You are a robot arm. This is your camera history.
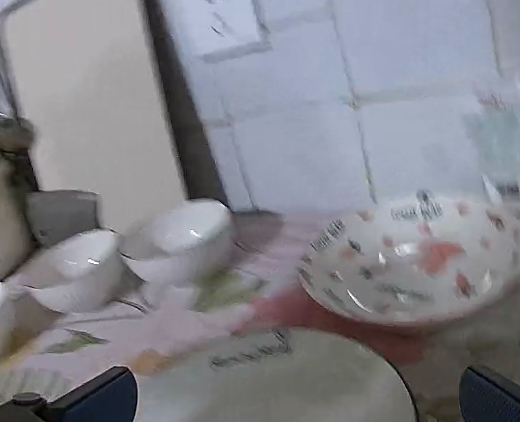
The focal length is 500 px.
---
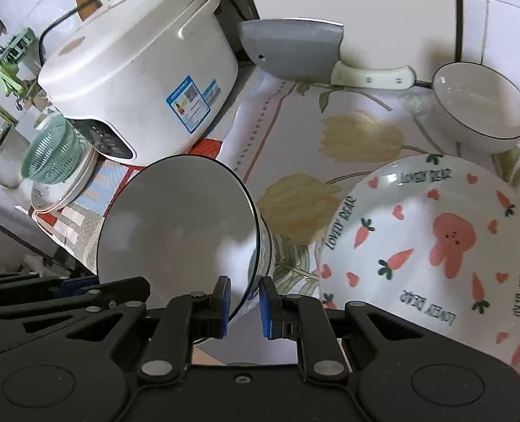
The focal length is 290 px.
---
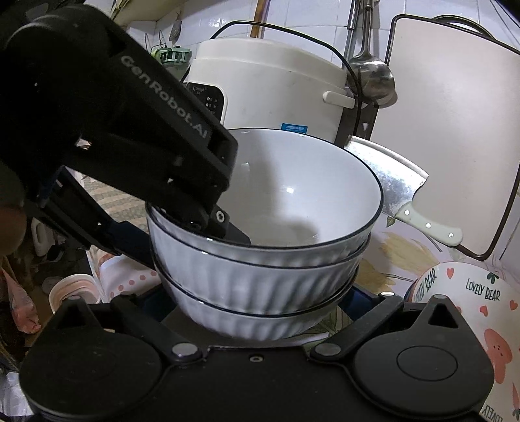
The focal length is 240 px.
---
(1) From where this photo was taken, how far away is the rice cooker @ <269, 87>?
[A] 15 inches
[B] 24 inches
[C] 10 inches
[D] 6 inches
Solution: C
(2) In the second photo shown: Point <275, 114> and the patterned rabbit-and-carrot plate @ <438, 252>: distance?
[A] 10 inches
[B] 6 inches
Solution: A
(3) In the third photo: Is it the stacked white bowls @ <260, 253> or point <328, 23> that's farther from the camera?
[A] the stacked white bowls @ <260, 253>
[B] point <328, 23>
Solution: B
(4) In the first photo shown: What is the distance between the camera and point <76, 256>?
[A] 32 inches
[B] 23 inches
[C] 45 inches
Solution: B
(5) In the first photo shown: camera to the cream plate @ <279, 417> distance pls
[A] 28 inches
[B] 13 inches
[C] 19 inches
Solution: B
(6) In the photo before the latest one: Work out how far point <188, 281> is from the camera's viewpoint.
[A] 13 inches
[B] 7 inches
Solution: B
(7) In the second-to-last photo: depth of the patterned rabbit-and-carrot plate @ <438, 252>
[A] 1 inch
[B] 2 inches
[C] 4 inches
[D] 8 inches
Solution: D
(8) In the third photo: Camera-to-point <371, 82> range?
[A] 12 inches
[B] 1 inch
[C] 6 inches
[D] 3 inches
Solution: A
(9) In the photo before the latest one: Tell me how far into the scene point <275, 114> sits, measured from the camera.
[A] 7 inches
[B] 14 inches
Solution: B
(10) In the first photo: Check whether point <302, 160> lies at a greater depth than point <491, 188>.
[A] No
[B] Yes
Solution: B
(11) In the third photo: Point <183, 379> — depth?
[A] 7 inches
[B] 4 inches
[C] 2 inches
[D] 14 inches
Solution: C
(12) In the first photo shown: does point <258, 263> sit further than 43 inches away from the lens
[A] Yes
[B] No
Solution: B
